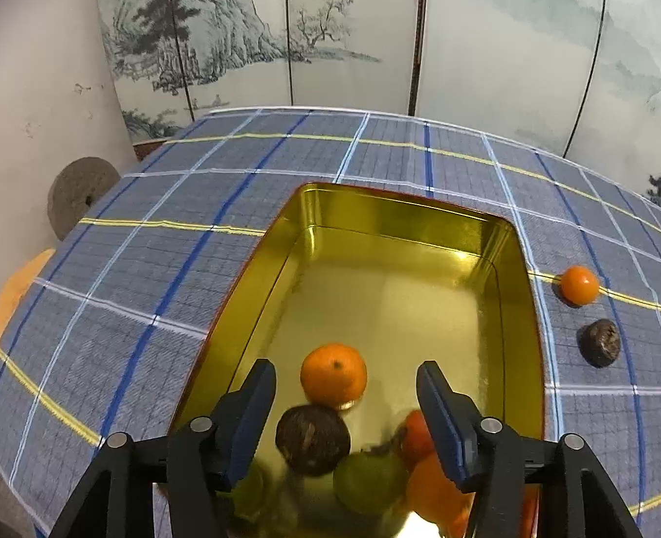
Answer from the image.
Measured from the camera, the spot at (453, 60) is 0.601 m away.
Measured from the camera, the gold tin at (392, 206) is 0.232 m away.
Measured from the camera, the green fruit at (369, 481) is 0.110 m away.
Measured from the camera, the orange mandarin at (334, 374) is 0.150 m away.
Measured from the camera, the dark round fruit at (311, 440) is 0.128 m away.
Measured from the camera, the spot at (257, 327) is 0.200 m away.
